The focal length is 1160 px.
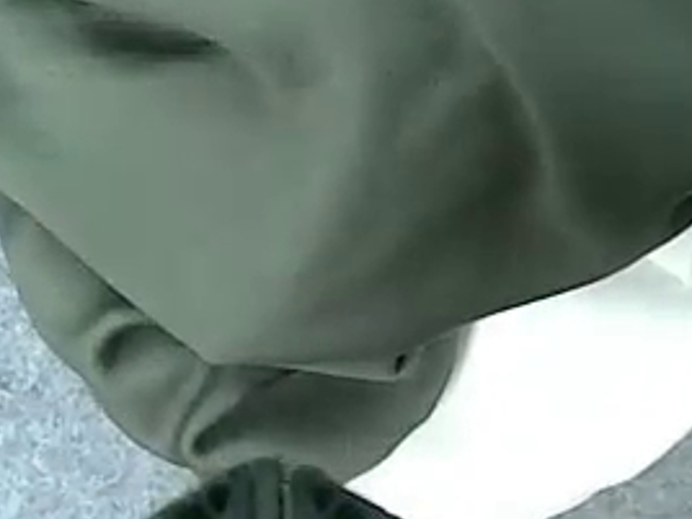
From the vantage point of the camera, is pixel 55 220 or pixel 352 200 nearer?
pixel 352 200

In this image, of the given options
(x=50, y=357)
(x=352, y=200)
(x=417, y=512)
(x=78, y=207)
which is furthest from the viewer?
(x=50, y=357)

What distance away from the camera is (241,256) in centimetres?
19.1

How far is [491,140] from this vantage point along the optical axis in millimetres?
178

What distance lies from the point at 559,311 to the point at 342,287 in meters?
0.047

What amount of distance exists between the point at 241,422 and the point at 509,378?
0.167 feet

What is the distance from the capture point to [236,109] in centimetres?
19.0

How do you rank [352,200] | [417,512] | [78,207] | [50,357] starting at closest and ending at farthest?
[352,200] → [78,207] → [417,512] → [50,357]

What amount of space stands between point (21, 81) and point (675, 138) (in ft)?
0.391

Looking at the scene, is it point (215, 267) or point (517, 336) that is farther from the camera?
point (517, 336)

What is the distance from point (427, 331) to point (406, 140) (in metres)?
0.034

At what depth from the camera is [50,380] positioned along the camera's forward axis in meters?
0.278

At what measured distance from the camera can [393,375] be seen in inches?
7.89

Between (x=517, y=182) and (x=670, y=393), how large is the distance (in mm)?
59

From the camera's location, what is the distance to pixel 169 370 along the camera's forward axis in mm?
215

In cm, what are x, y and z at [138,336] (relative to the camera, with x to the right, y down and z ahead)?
(-3.9, 1.4, 21.5)

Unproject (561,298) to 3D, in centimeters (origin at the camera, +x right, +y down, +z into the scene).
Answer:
(3.9, 0.7, 21.0)

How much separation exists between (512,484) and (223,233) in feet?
0.255

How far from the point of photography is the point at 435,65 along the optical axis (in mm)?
174

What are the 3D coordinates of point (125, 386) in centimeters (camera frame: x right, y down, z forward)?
(-4.2, 2.4, 22.0)

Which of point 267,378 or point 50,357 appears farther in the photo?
point 50,357

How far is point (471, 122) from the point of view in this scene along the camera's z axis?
0.580ft

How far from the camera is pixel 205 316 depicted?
0.644 ft
